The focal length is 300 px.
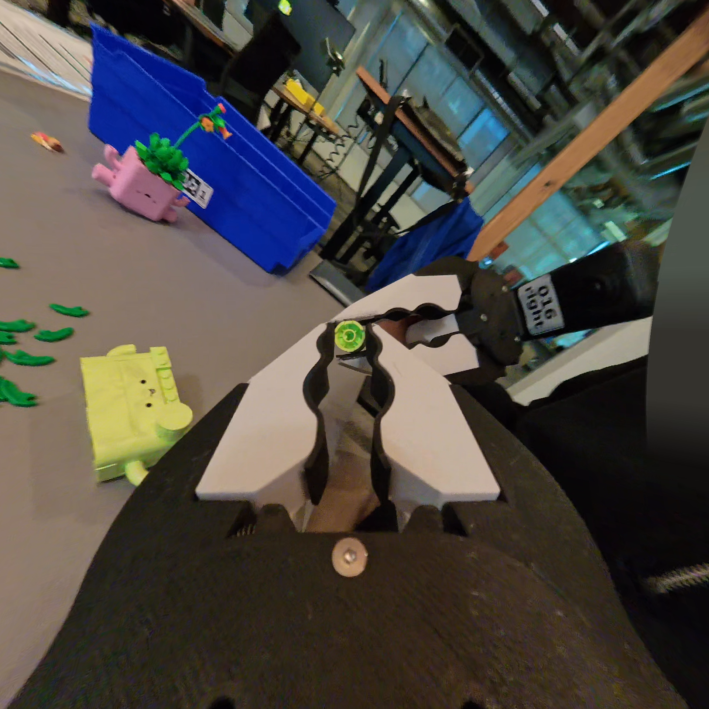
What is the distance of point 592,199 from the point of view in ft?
15.344

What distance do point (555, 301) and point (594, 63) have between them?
476.7cm

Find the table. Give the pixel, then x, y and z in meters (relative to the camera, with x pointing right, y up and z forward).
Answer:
(192,291), at (-0.164, 0.063, 0.300)

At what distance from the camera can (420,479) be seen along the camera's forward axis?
0.066 meters

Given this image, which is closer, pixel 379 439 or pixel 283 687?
pixel 283 687

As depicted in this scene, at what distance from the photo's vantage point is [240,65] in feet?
5.416

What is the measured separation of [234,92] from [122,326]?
90.59 inches

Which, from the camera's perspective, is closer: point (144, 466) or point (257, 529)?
point (257, 529)

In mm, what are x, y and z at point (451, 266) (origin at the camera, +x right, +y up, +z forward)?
(66, 61, 205)

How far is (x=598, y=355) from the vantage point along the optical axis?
2.545 m

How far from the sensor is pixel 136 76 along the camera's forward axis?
31.9cm

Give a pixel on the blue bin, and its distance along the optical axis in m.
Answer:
(230, 184), 0.366 m

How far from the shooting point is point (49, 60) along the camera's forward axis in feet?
1.329

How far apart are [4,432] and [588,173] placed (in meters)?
6.106

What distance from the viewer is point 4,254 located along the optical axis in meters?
0.203

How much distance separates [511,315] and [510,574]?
0.707 feet

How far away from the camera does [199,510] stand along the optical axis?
6.1cm

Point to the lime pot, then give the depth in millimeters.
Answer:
(130, 410), 157 millimeters

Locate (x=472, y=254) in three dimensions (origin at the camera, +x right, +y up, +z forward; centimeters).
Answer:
(102.5, 86.5, 258.5)

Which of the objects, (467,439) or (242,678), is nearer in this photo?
(242,678)
